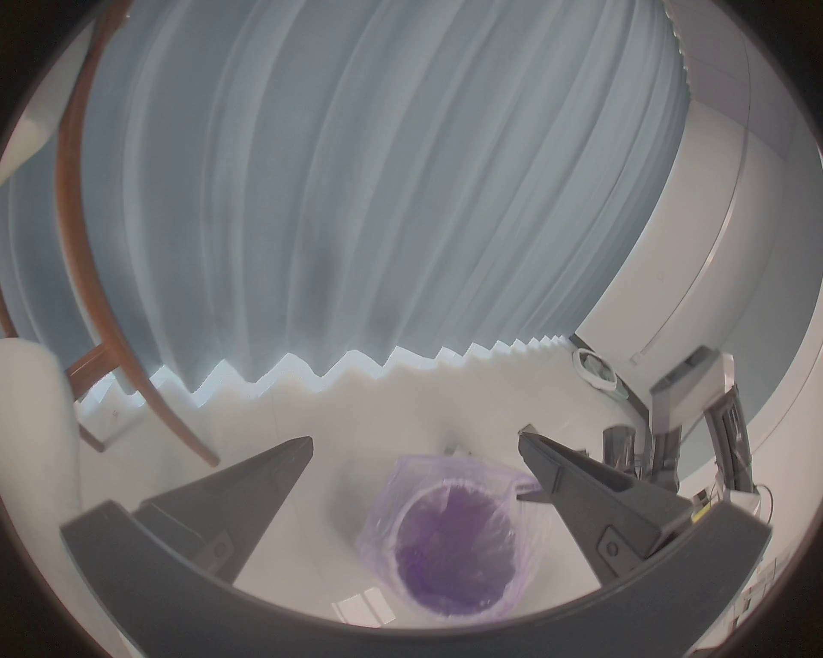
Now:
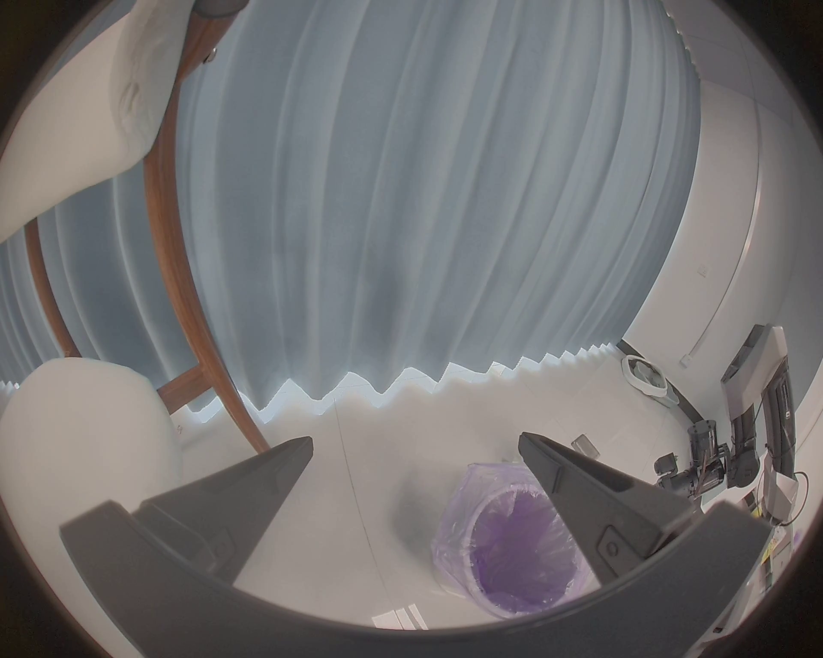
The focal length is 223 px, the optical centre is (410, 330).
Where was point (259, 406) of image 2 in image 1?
[190, 389]
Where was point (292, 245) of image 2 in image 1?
[220, 212]
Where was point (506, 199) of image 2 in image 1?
[461, 176]
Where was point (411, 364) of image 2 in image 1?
[355, 346]
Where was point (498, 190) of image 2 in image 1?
[453, 165]
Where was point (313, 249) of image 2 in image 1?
[238, 215]
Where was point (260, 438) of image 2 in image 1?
[181, 424]
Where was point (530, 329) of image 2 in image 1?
[481, 316]
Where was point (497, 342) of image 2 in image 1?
[446, 327]
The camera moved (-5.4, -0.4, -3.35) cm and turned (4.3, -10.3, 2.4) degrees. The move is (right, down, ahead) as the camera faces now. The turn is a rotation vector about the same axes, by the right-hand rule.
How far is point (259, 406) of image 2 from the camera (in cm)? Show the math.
Match in image 1: (190, 389)
Lens distortion: too large to triangulate
Estimated depth ≈ 52.6 cm
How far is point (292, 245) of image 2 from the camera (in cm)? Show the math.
Match in image 1: (220, 212)
Lens distortion: too large to triangulate
Estimated depth ≈ 40.0 cm
